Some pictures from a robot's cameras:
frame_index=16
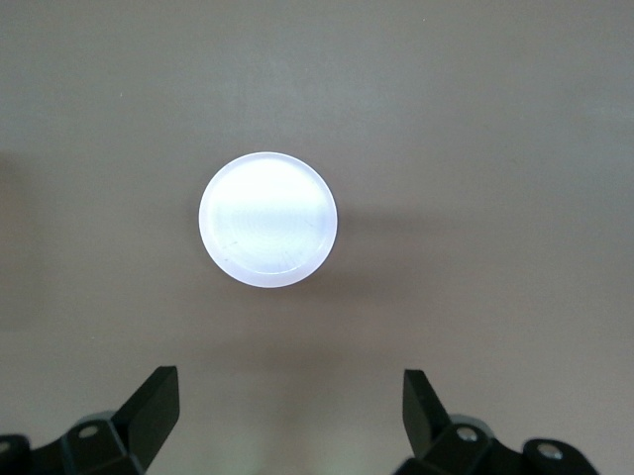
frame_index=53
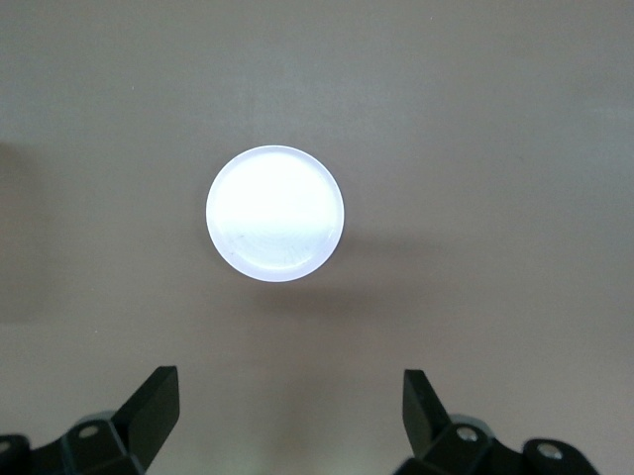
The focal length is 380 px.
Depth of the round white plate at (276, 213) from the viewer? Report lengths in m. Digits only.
0.526
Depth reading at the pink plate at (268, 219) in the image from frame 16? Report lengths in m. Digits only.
0.525
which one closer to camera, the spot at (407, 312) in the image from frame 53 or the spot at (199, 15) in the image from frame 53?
spot at (199, 15) in the image from frame 53
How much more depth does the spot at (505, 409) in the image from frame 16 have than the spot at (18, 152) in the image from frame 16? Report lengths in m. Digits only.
0.109
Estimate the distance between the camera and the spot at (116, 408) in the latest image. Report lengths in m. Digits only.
0.579
